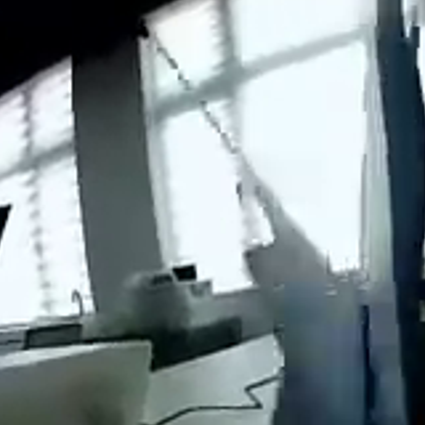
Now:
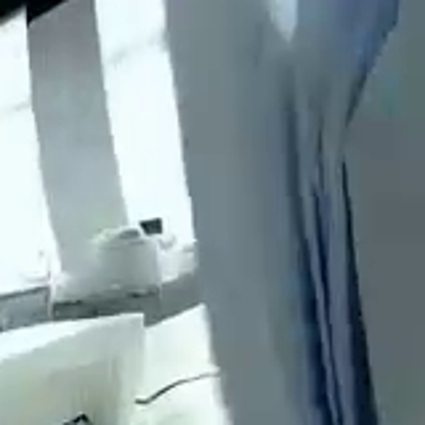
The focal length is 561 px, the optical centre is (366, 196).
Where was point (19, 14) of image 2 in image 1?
[65, 63]
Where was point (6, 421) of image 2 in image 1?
[11, 422]
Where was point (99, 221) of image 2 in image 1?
[134, 264]
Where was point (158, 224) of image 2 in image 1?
[191, 271]
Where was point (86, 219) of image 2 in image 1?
[121, 260]
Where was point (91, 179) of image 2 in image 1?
[128, 222]
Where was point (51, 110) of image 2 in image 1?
[92, 154]
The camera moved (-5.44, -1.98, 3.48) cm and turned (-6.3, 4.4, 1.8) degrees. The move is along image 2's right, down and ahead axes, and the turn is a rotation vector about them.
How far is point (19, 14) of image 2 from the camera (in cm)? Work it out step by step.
Same point in image 1: (65, 63)
Lens distortion: too large to triangulate
Estimated depth ≈ 310.8 cm
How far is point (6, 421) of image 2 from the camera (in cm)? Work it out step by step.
Same point in image 1: (11, 422)
Lens distortion: too large to triangulate
Estimated depth ≈ 45.3 cm
